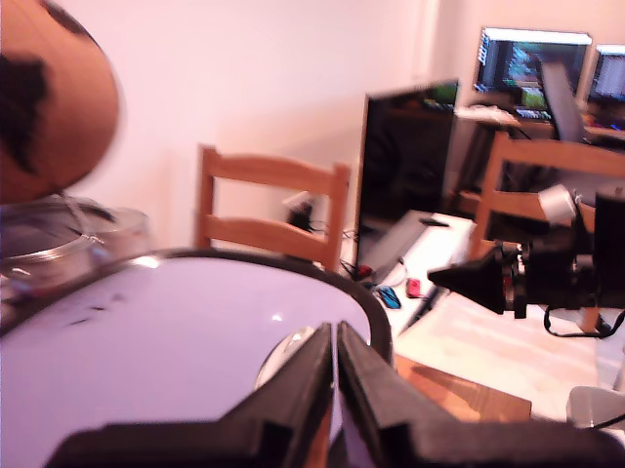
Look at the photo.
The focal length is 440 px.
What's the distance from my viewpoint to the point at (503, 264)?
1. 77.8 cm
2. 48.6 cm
2
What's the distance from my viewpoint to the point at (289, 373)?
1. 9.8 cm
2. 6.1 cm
1
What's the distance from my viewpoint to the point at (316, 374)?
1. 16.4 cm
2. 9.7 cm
2
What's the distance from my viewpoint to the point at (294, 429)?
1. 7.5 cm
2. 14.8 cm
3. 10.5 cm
1
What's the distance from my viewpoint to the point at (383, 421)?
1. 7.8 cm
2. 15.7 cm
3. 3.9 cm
1
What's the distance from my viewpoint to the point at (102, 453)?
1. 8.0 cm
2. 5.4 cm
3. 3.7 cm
2
